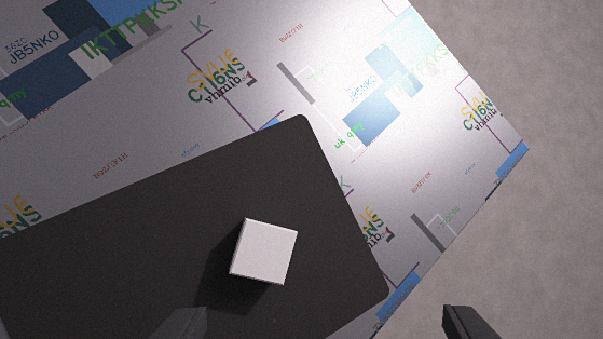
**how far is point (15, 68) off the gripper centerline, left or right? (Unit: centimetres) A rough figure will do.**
28 to the left

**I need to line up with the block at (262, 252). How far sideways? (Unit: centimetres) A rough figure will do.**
6 to the left

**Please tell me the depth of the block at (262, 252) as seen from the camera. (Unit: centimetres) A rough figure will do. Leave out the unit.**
31

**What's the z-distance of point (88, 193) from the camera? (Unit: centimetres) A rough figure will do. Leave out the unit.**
32

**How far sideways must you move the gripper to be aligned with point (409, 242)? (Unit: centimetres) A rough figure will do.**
9 to the right

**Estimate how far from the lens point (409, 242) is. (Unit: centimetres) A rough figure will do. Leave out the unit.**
40

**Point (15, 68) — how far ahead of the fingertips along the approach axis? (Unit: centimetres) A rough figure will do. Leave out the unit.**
24

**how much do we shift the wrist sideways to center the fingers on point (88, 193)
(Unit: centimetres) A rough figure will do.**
21 to the left

